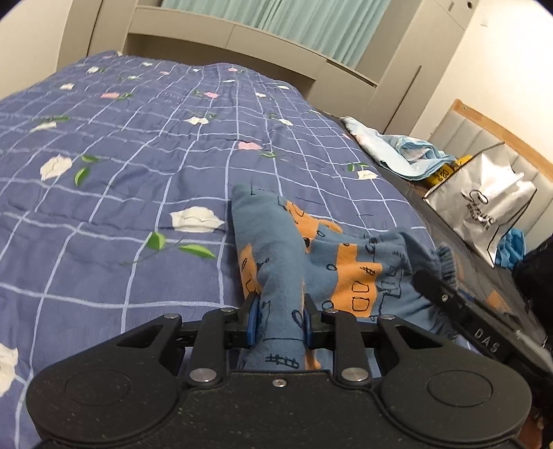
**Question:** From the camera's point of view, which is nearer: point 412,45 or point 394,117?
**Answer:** Point 412,45.

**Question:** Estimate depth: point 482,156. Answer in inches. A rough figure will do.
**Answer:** 24 inches.

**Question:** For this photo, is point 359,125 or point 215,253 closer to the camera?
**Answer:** Point 215,253.

